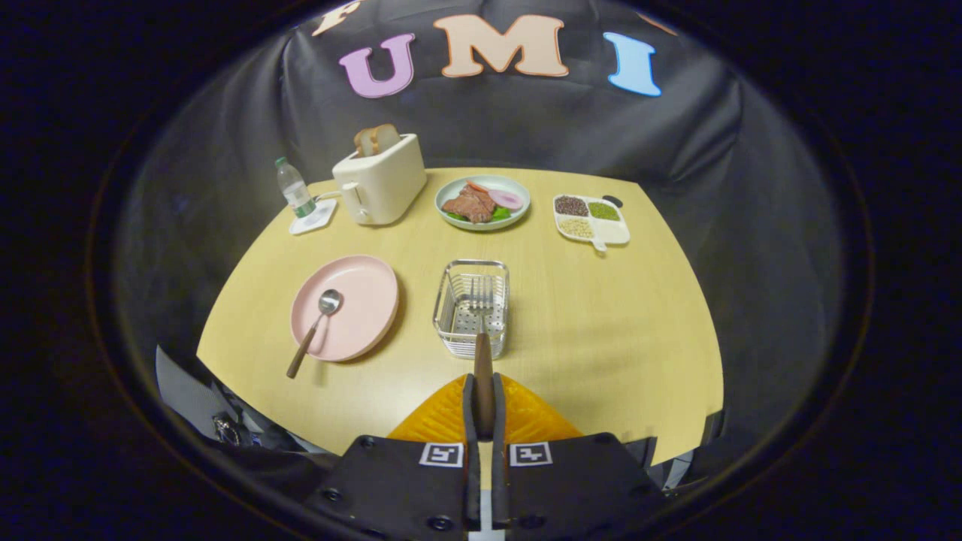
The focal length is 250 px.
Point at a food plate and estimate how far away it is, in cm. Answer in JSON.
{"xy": [499, 182], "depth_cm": 57.6}
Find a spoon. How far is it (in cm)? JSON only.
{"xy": [328, 303], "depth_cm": 36.1}
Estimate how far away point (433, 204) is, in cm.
56.5
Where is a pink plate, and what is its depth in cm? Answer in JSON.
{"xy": [358, 275], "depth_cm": 41.0}
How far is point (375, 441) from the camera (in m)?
0.062
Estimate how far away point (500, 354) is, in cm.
32.1
